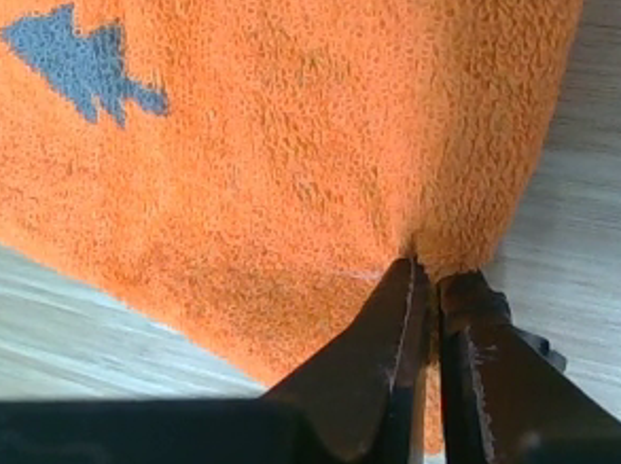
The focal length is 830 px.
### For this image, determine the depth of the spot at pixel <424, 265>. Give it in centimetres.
Approximately 13.9 cm

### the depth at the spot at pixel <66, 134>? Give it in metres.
Approximately 0.176 m

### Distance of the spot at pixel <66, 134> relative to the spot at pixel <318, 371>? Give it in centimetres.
Approximately 10.2 cm

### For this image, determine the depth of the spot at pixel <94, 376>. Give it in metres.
Approximately 0.268 m

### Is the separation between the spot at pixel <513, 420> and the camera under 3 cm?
No

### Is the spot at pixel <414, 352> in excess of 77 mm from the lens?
Yes

